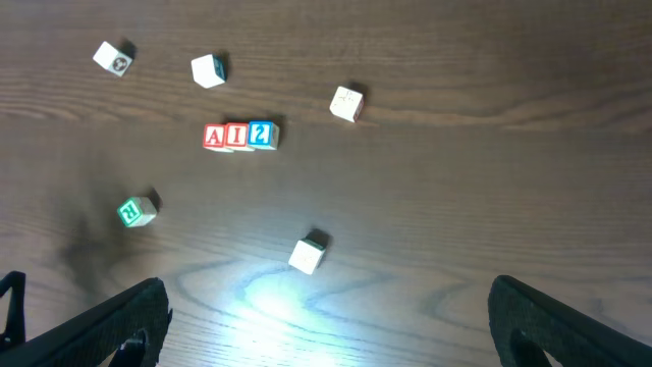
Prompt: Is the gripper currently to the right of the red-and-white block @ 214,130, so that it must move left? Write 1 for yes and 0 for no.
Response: 1

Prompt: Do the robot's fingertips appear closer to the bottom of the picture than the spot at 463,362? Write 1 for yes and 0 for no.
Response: 0

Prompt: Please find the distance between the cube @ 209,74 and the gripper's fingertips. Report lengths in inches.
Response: approximately 15.8 inches

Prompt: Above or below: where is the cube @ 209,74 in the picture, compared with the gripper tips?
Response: above

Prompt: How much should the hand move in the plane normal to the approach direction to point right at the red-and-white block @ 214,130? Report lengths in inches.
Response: left 5.5 inches, then down 1.7 inches

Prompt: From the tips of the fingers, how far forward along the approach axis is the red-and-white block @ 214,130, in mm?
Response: approximately 334 millimeters

